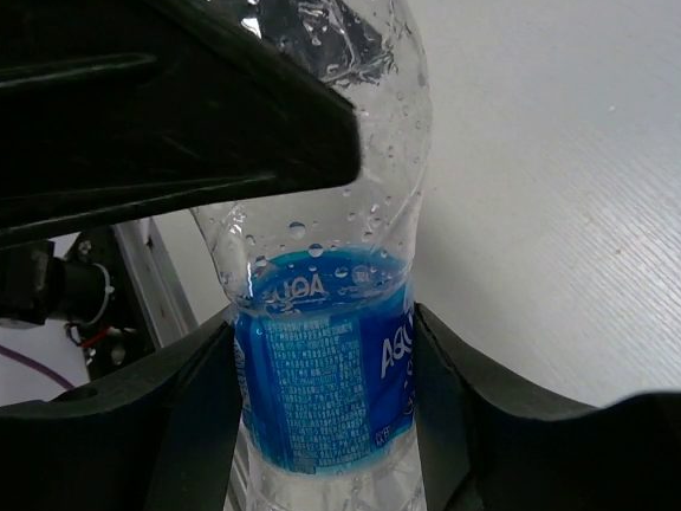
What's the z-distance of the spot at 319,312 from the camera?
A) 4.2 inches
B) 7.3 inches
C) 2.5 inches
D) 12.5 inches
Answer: A)
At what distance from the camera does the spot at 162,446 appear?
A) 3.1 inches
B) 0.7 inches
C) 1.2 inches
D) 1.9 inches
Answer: A)
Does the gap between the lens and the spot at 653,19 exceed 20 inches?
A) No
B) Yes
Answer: A)
